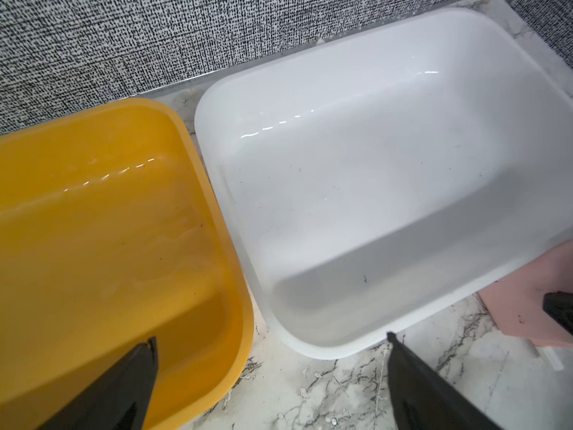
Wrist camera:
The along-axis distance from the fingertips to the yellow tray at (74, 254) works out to 13 centimeters.
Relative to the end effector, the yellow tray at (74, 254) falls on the left.
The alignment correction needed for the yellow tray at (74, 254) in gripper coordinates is 19 centimeters left and 5 centimeters down.
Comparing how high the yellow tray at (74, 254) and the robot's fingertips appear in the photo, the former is higher.
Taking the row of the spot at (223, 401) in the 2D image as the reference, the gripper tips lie above it.
